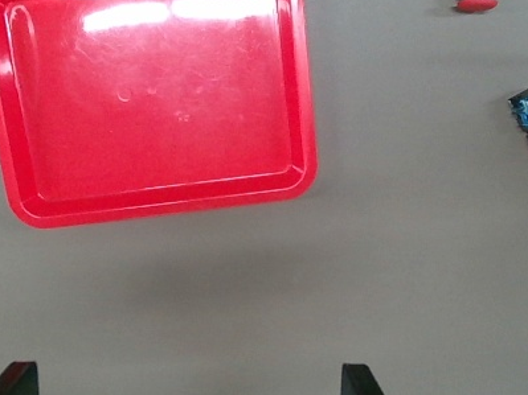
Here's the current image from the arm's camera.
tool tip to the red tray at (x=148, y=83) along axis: 0.40m
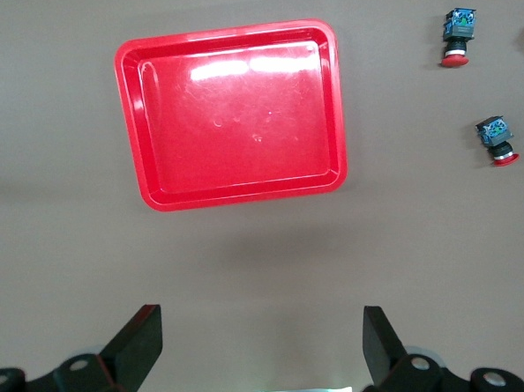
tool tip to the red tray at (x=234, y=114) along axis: 0.40m
